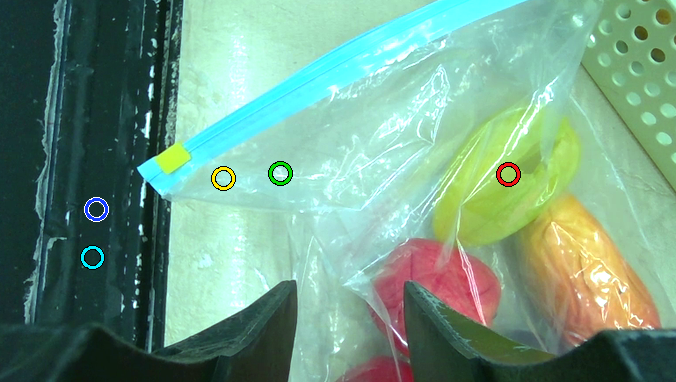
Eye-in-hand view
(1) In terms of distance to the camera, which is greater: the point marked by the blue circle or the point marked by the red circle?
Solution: the point marked by the blue circle
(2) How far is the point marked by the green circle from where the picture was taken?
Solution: 251 millimetres
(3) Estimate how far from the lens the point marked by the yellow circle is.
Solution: 252 millimetres
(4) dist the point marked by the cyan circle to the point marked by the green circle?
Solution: 130 millimetres
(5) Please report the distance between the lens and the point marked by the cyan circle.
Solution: 246 millimetres
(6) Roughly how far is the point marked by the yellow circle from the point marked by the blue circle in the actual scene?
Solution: 83 millimetres
